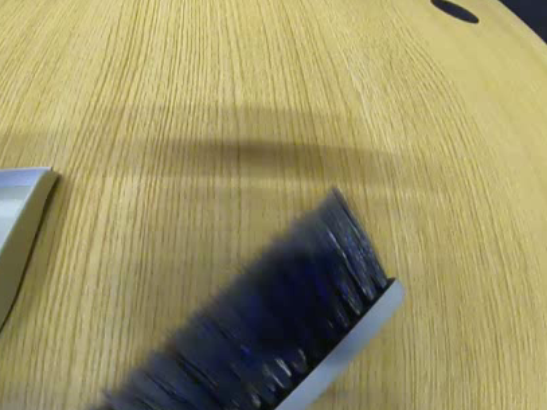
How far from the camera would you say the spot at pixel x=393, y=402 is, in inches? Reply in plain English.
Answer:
Relative to the camera, the spot at pixel x=393, y=402 sits at a depth of 5.6in.
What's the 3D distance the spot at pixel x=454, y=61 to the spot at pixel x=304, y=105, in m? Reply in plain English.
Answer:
The segment joining the spot at pixel x=454, y=61 and the spot at pixel x=304, y=105 has a length of 0.153m.
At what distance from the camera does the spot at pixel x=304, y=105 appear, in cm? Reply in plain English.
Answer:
Relative to the camera, the spot at pixel x=304, y=105 sits at a depth of 22.6cm.
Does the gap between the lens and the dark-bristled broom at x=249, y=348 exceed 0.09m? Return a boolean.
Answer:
True
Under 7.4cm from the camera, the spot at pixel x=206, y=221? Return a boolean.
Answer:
False
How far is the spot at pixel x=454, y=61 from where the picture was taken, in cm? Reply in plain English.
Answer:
In this image, the depth of the spot at pixel x=454, y=61 is roughly 28.7cm.
